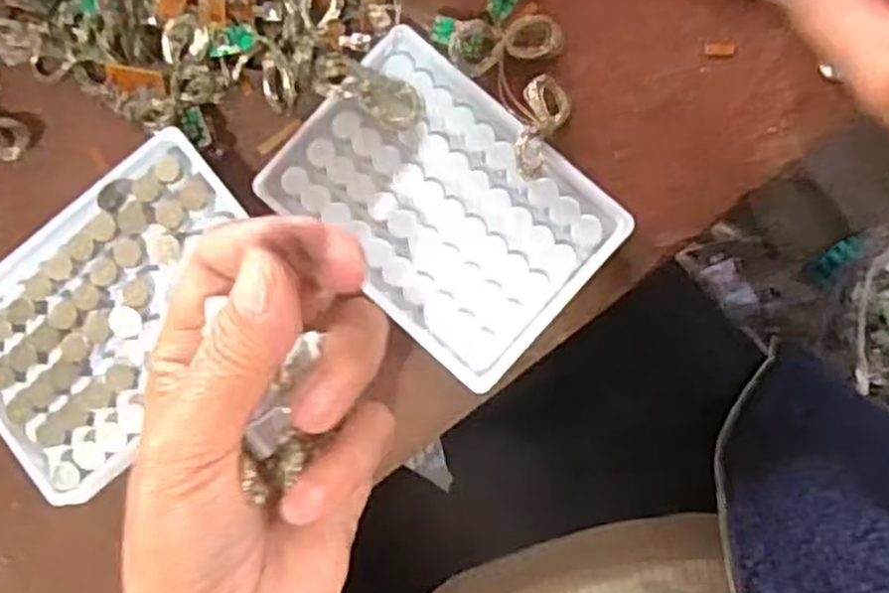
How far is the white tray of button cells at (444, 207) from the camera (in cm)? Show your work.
Endpoints: (321, 105), (556, 317)
Real span: about 13.1 cm
Span in pixels = sqrt((556 - 321)^2 + (317 - 105)^2) = 316 px
Focal length: about 790 px
Depth = focal length * real span / span in pixels = 790 * 13.1 / 316 = 32.8 cm
